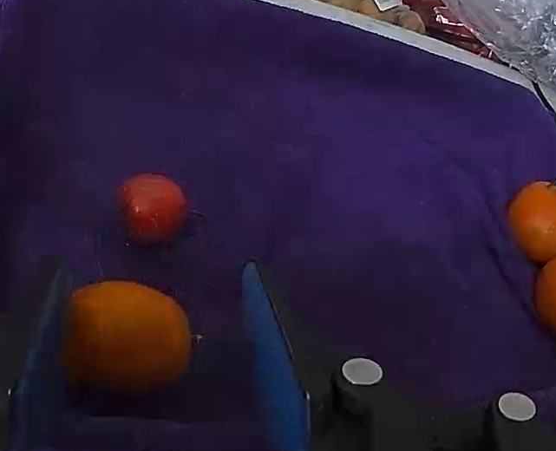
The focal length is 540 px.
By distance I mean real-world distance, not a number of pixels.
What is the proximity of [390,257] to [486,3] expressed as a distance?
0.793 feet

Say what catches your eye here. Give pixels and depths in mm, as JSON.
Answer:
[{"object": "purple towel", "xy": [253, 107], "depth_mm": 240}, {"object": "orange", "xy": [127, 336], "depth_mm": 124}, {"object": "small red fruit", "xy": [153, 208], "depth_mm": 162}]

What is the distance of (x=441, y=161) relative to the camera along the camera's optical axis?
0.892 ft

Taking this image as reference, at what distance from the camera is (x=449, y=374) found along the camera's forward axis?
0.196m

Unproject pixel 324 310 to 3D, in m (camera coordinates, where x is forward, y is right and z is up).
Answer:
(0.190, 0.017, -0.030)

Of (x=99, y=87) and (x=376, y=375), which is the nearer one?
(x=376, y=375)

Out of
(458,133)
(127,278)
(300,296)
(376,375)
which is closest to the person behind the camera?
(376,375)

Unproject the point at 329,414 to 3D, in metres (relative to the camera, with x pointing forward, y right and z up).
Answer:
(0.080, 0.009, -0.030)

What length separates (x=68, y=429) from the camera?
0.322ft

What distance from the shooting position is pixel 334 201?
0.225m

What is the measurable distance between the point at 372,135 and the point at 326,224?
72 mm

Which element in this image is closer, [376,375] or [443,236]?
[376,375]

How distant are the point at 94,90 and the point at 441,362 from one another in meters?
0.176

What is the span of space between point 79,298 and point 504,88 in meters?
0.300

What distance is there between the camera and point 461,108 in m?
0.313

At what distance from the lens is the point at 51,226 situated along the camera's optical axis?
0.161 metres

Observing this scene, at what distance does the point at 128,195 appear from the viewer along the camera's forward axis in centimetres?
16.2

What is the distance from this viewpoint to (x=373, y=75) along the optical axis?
285mm
